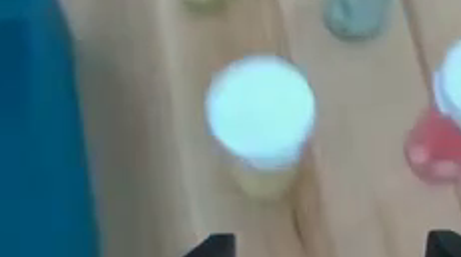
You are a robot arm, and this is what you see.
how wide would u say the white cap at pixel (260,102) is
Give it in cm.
approx. 3 centimeters
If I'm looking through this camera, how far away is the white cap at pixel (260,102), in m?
approx. 0.16 meters
